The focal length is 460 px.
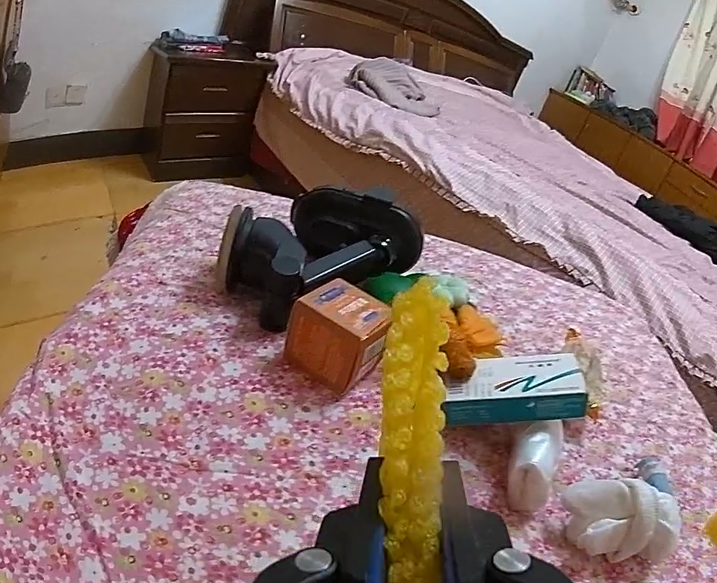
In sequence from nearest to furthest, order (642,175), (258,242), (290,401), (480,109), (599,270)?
(290,401)
(258,242)
(599,270)
(480,109)
(642,175)

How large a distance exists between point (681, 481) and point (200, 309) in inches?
15.35

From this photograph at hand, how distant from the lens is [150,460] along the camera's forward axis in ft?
0.66

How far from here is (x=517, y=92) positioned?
3.06 metres

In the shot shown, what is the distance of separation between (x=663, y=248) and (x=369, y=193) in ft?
3.80

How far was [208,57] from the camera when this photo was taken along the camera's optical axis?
1518mm

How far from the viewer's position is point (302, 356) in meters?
0.28

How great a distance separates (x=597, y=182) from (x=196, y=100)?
5.374ft

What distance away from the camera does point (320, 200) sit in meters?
0.38

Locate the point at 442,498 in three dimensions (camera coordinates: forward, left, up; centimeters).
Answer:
(9.0, -1.7, -4.4)

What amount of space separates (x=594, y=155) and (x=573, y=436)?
10.974ft

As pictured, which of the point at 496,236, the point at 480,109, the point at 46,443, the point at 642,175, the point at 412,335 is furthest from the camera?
the point at 642,175

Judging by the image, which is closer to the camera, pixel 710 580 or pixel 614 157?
pixel 710 580

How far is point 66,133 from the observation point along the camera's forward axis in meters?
1.62

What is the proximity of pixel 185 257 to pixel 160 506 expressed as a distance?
0.693ft

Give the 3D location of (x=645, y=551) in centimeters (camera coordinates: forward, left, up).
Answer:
(19.9, -16.7, -15.0)

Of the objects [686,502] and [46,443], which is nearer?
[46,443]

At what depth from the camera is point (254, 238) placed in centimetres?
30.7

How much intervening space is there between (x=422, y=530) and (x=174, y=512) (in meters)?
0.15

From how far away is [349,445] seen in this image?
242 mm

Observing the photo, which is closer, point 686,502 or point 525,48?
point 686,502

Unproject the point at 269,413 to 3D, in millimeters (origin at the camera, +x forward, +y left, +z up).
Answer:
(247, 51, -66)

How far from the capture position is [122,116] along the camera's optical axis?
1748 mm
